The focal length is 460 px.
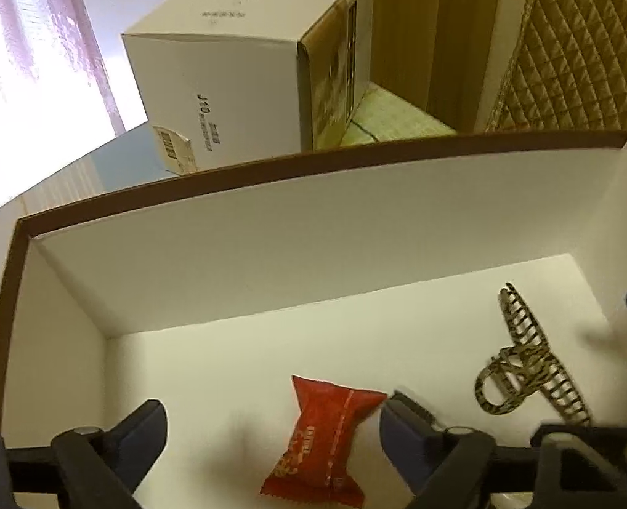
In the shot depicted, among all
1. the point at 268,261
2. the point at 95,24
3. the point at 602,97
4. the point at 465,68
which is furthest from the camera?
the point at 95,24

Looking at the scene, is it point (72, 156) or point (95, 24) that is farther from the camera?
point (72, 156)

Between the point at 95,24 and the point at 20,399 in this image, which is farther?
the point at 95,24

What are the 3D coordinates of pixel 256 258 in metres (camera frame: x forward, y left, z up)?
(0.244, 0.030, -0.002)

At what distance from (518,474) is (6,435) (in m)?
0.169

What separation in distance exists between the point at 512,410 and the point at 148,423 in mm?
207

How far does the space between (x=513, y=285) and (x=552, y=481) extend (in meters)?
0.244

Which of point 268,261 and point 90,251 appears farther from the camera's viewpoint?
point 268,261

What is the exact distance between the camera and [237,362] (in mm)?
264

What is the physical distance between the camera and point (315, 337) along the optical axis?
0.274m

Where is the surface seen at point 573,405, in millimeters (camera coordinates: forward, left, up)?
(234, -159, -86)

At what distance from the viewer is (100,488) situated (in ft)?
0.223

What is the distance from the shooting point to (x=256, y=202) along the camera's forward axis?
212 mm

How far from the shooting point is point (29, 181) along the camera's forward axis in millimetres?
1169

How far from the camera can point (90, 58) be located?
1.069 m

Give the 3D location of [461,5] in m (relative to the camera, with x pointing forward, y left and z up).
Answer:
(0.655, -0.249, 0.415)

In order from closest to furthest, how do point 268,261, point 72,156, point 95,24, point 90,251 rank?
point 90,251 → point 268,261 → point 95,24 → point 72,156

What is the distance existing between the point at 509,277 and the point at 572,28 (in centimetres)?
54.2

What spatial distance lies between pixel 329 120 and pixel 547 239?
179 mm

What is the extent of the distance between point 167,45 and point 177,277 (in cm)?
15.3

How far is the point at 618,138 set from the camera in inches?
8.82

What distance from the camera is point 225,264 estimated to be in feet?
0.795

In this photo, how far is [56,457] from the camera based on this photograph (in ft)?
0.259
